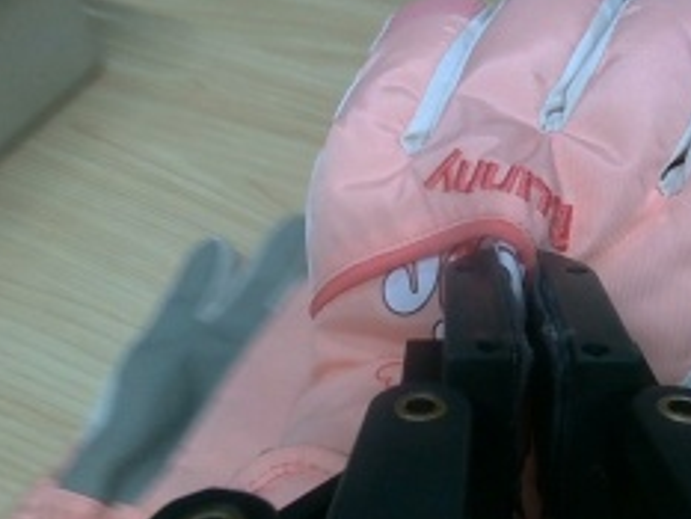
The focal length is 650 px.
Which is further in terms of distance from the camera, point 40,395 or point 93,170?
point 93,170

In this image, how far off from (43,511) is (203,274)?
11.5cm

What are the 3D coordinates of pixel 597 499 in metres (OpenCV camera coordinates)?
(0.031, 0.029, 0.074)

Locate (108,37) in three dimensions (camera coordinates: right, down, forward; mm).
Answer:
(-150, -144, 450)

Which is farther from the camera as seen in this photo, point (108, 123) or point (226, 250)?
point (108, 123)

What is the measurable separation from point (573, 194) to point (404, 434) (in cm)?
7.7

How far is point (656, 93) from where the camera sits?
0.421 ft

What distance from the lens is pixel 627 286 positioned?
0.113m

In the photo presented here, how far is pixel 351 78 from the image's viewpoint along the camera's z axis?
15.86 inches

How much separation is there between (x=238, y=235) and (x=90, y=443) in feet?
0.375

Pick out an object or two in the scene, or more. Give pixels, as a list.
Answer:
- printed lettering (502, 185)

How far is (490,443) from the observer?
7.6 cm

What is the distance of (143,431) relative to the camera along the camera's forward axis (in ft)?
0.870

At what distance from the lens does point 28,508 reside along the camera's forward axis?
0.834 feet

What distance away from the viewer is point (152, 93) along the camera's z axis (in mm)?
409

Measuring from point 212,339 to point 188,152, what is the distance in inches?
4.96

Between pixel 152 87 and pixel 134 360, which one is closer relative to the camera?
pixel 134 360

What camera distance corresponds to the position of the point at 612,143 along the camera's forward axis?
0.126m
